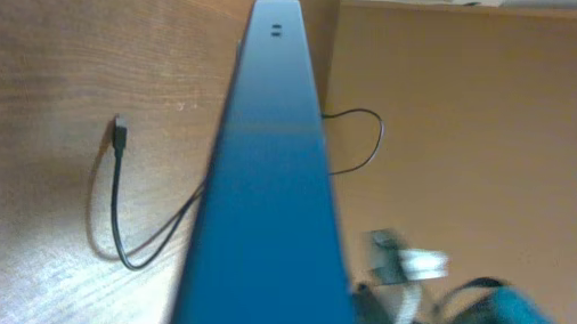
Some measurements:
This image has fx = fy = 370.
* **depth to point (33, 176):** 0.240 m.
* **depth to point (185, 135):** 0.396 m.
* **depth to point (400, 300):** 0.335 m.
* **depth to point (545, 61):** 0.841 m.
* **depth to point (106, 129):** 0.291 m.
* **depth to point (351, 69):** 0.988 m.
